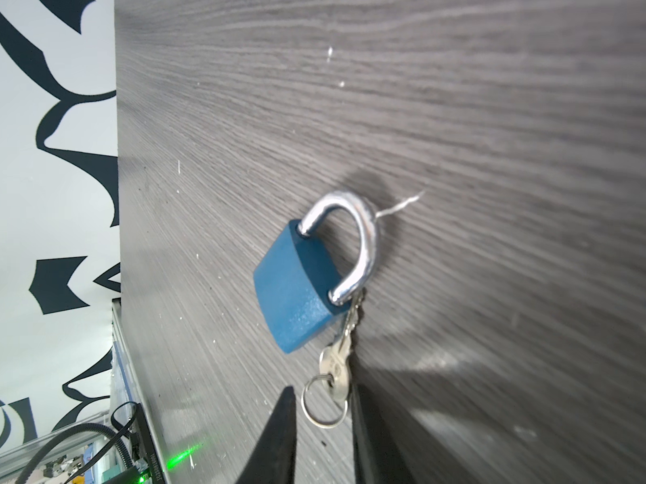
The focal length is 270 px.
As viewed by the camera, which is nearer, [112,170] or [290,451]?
[290,451]

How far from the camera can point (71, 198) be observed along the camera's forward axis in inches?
16.73

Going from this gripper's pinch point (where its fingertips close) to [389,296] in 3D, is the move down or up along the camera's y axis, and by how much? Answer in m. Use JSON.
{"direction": "up", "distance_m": 0.035}

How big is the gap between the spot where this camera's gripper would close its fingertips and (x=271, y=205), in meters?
0.079

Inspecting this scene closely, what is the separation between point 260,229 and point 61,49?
0.443 m

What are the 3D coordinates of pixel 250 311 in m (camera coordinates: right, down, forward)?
(-0.039, 0.036, 0.148)

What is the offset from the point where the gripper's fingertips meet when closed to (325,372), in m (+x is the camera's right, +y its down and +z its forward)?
(0.001, -0.005, 0.010)

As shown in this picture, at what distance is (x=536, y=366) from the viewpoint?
0.195 feet

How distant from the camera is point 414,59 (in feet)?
0.245

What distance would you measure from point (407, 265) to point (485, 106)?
4.2cm

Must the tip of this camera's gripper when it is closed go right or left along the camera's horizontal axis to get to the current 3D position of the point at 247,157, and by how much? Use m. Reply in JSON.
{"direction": "left", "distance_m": 0.038}

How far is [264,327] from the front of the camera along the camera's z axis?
14.0cm

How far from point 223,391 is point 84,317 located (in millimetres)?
496

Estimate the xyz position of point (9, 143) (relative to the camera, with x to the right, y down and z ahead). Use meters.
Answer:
(-0.411, -0.122, 0.361)

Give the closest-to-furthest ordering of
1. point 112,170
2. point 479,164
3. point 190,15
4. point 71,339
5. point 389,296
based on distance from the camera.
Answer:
point 479,164 < point 389,296 < point 190,15 < point 112,170 < point 71,339

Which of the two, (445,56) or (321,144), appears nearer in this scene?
(445,56)

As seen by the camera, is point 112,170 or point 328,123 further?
point 112,170

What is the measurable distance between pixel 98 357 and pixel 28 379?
9.9cm

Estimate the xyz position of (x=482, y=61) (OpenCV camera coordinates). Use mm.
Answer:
(37, -39, 63)

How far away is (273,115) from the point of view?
4.78 inches

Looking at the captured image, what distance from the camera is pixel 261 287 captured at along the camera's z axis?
11.1 centimetres

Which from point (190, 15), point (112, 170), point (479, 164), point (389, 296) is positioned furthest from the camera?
point (112, 170)

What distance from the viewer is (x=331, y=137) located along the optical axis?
0.098 m

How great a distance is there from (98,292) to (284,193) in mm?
563

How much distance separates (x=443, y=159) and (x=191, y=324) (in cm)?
21.5

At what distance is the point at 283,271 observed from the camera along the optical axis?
10.1 cm

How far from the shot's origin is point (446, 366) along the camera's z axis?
0.243ft
